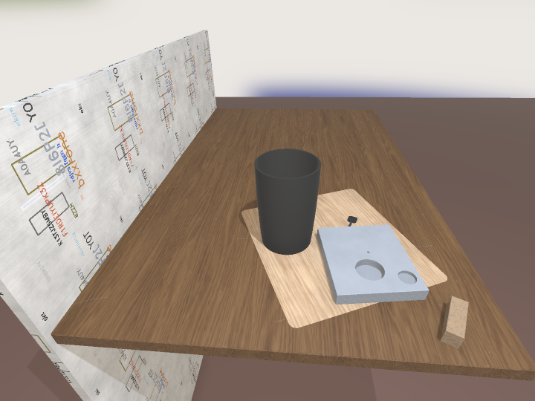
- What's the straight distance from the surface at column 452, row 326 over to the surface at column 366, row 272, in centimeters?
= 16
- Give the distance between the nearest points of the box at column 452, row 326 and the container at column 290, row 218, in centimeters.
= 27
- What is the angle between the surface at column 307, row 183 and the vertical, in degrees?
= 0
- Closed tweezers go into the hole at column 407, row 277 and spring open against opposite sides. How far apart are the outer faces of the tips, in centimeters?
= 3
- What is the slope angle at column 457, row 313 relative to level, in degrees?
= 0
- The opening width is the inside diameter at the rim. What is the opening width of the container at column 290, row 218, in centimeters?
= 12
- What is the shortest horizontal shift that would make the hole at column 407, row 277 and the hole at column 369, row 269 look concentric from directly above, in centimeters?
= 6
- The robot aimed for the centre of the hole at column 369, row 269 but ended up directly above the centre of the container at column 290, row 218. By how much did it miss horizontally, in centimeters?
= 19
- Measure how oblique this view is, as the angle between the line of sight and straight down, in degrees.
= 56
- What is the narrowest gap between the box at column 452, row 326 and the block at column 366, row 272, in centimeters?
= 3
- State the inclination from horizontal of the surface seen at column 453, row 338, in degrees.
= 89
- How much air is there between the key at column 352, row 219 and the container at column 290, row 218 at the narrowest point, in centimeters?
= 9
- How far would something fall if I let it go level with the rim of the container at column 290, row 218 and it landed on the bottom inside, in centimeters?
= 18
